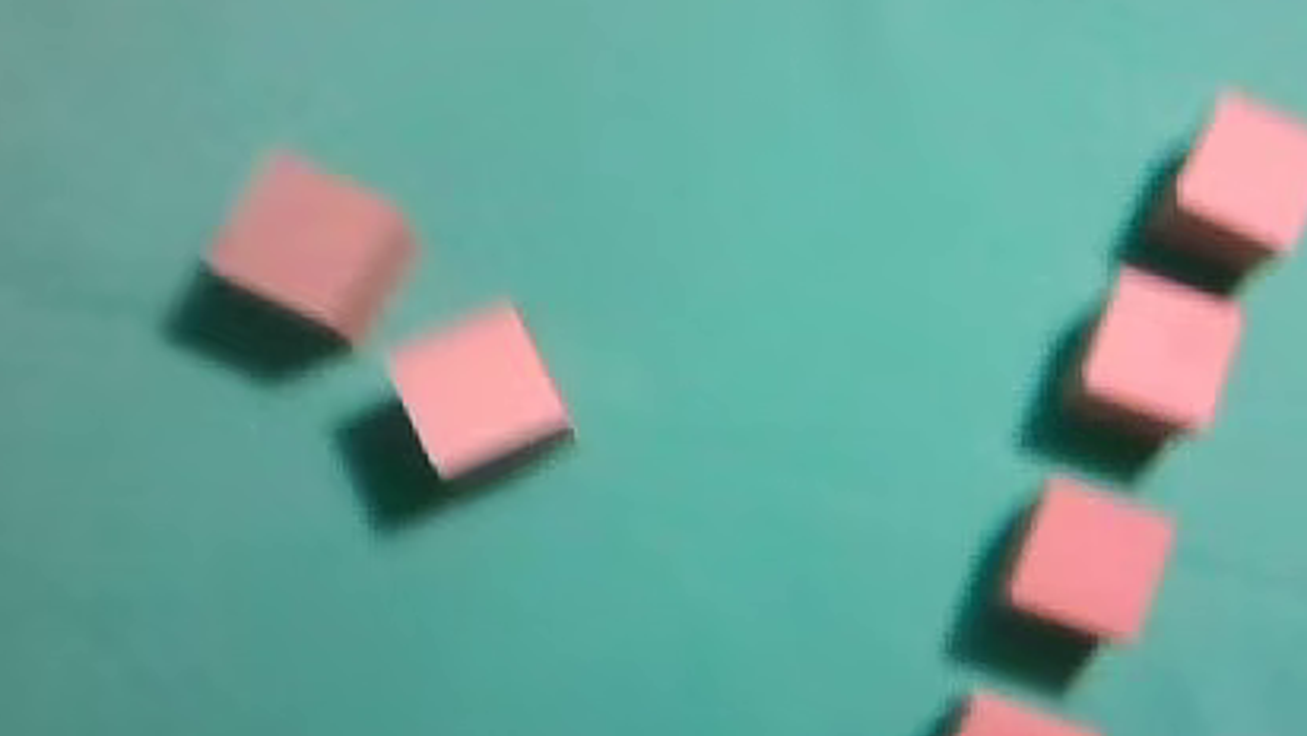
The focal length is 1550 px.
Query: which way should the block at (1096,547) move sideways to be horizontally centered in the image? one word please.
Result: left
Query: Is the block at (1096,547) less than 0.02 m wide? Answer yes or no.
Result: no
